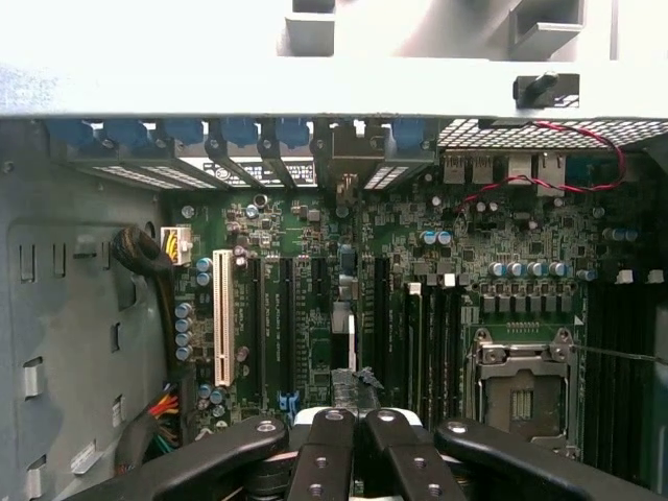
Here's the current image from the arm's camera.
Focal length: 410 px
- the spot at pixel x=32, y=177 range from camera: 15.0 centimeters.
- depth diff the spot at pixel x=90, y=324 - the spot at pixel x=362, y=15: -8.9 centimeters.
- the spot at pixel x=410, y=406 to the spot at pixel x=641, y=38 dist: 30.3 centimeters.
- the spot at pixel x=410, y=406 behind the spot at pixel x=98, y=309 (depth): 7.4 centimeters.
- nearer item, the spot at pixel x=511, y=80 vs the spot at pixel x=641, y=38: The spot at pixel x=511, y=80.
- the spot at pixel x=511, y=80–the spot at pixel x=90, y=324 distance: 19.7 centimeters.
